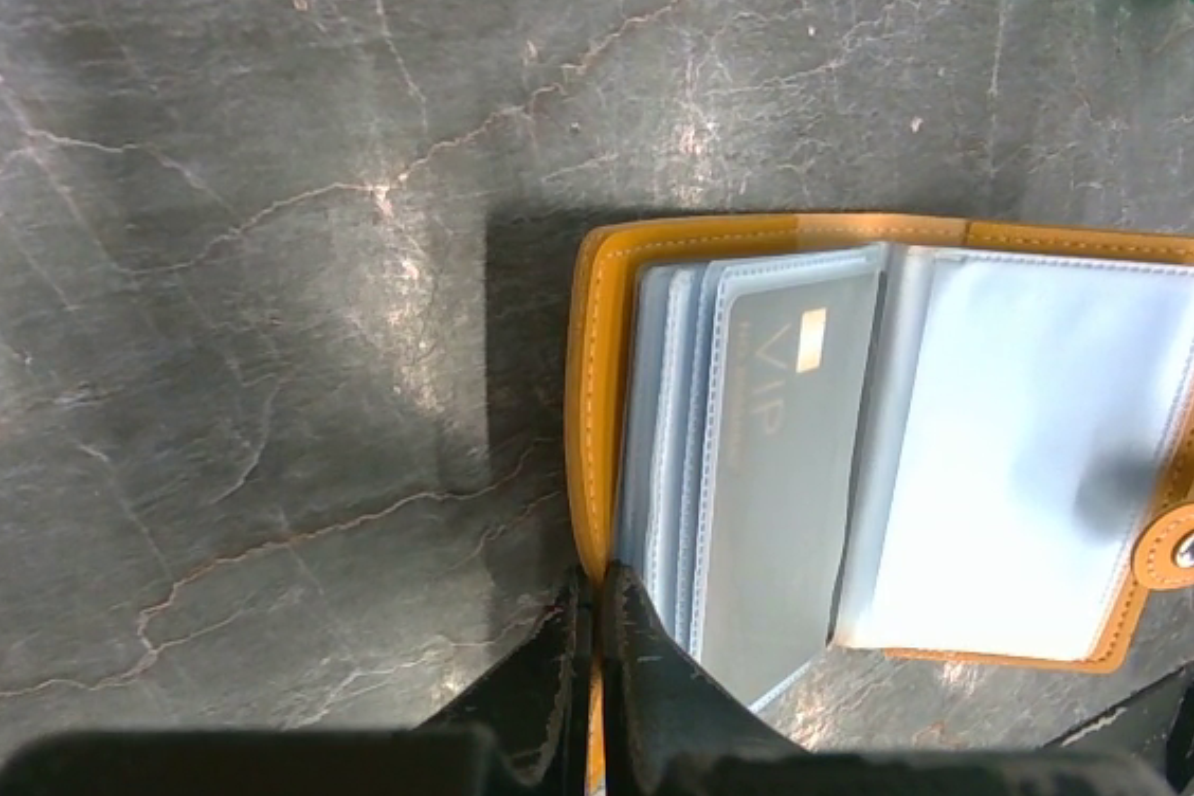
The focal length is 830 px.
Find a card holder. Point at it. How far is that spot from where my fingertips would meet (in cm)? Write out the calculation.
Where the fingertips would meet: at (598, 590), depth ≈ 14.9 cm
Card holder: at (1140, 462), depth ≈ 17.0 cm
Ahead = object depth - fingertip depth = 17.0 - 14.9 = 2.1 cm
Right of the fingertips ≈ 11.2 cm
Down from the fingertips ≈ -2.3 cm
Straight-line distance = √(ahead² + right² + down²) = √(2.1² + 11.2² + (-2.3)²) = 11.6 cm
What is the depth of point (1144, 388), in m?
0.165
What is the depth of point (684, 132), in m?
0.142
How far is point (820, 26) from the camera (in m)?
0.147
